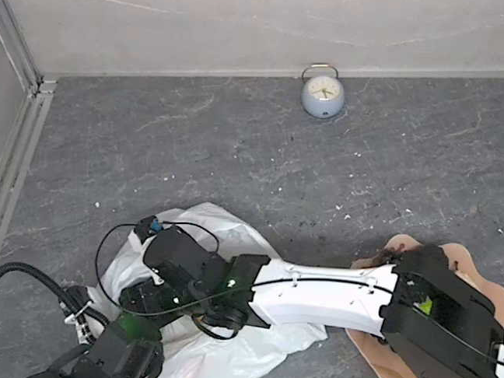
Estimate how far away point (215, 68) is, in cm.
125.1
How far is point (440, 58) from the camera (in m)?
1.224
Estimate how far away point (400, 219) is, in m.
1.010
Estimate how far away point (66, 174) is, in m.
1.078
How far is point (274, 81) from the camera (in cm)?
122.7
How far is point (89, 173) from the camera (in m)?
1.072
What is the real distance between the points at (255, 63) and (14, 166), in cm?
53.2
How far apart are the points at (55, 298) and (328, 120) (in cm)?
63.2
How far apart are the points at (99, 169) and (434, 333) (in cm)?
74.8
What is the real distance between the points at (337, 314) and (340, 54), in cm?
72.9
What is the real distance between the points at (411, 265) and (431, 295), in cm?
4.9
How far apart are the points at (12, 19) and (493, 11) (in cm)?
97.0
